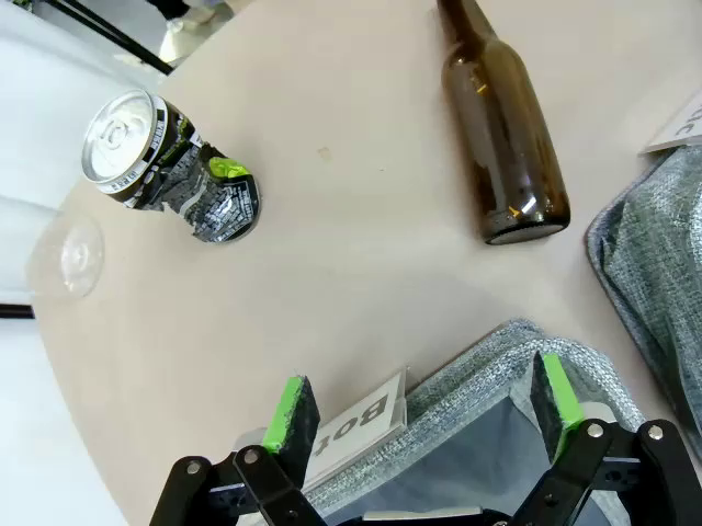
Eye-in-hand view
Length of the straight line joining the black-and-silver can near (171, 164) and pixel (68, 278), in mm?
Around 264 mm.

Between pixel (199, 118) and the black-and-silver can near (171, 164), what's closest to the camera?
The black-and-silver can near (171, 164).

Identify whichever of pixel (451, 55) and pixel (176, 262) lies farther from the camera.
Pixel (176, 262).

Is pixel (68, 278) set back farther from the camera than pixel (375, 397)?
Yes.

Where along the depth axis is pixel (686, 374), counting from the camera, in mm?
Around 147 mm.

